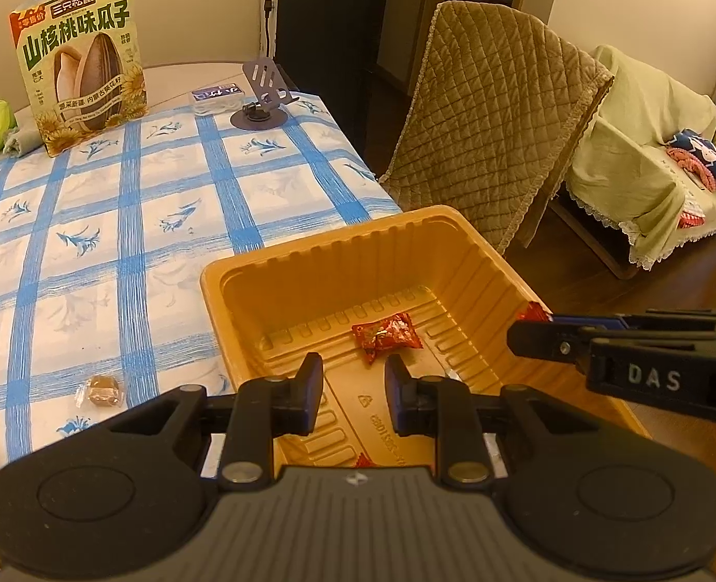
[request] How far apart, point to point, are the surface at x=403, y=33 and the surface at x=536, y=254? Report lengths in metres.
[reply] Roughly 1.94 m.
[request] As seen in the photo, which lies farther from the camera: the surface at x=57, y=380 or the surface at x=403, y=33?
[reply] Probably the surface at x=403, y=33.
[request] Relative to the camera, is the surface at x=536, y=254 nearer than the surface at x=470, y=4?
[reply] No
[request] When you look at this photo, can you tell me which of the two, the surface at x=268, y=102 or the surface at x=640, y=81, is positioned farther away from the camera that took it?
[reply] The surface at x=640, y=81 lies farther out.
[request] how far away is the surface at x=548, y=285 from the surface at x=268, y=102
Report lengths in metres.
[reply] Approximately 1.36 m.
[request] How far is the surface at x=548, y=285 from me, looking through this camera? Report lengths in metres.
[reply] The surface at x=548, y=285 sits about 1.46 m away.
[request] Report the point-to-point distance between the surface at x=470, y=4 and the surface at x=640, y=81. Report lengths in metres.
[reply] approx 1.55 m
